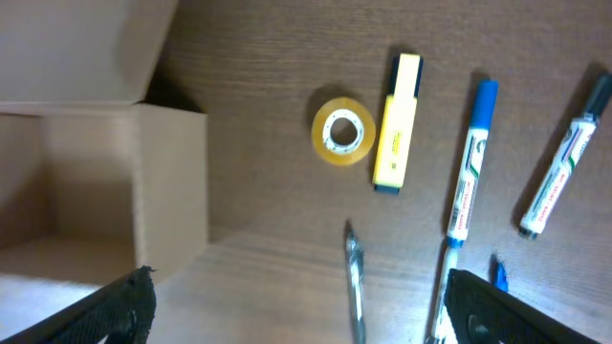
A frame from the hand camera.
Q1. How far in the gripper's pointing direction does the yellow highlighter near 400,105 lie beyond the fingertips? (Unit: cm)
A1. About 18.6 cm along the axis.

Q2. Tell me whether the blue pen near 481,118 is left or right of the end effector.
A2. The blue pen near 481,118? right.

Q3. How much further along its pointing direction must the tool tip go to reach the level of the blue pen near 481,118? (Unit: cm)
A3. About 17.4 cm along the axis.

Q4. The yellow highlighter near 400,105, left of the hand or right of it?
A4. The yellow highlighter near 400,105? right.

